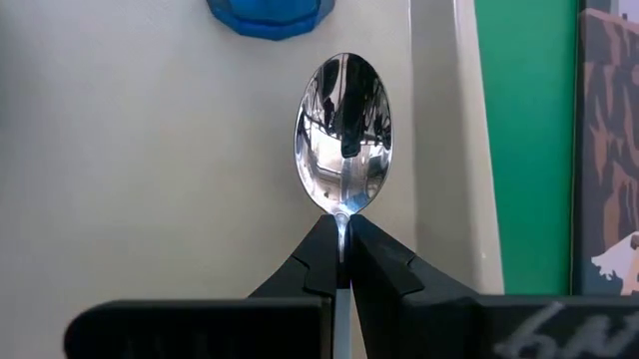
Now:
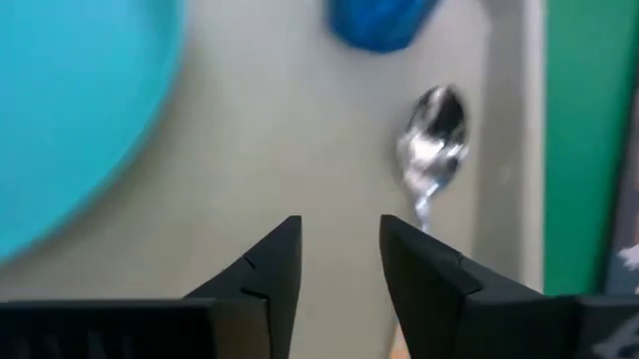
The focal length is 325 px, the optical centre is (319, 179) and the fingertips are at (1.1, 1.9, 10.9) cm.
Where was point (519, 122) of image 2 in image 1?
[455, 107]
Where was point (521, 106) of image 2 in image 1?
[456, 82]
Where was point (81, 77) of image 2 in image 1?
out of view
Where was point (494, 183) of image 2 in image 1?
[434, 186]
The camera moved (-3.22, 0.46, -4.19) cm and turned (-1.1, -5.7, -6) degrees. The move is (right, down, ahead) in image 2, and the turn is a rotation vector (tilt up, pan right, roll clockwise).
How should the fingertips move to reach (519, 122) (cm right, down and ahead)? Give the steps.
Same point in image 1: (455, 107)
Lens distortion: small, but the parallax is too slight for a reliable depth
Depth by eye ≈ 16.0 cm
Right of the camera ≈ 10.0 cm
Down from the camera ≈ -2.8 cm
From the fingertips = (right, down, depth) - fingertips = (10.0, -2.8, 16.0) - (1.1, 1.9, 10.9) = (8.9, -4.7, 5.1) cm
Is that point where the fingertips would close? no
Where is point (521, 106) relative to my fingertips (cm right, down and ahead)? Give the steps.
Same point in image 1: (456, 82)
Lens distortion: small, but the parallax is too slight for a reliable depth
Depth by eye ≈ 16.2 cm
Right of the camera = (x - centre x) * depth / focal length = (521 - 319) * 16.2 / 325 = 10.1 cm
Down from the camera = (y - centre y) * depth / focal length = (106 - 179) * 16.2 / 325 = -3.6 cm
From the fingertips = (right, down, depth) - fingertips = (10.1, -3.6, 16.2) - (1.1, 1.9, 10.9) = (9.0, -5.5, 5.3) cm
Is that point where the fingertips would close? no
